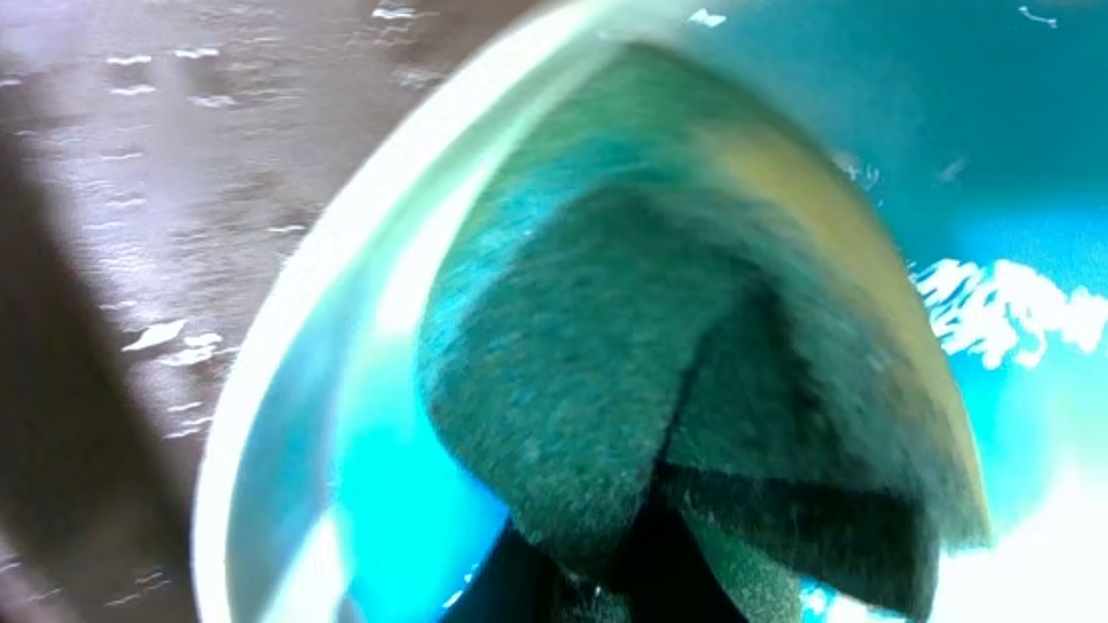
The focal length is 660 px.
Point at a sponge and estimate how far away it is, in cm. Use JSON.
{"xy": [684, 370], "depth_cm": 7.8}
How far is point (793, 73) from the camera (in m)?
0.08
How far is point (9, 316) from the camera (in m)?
0.07
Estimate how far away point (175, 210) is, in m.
0.07
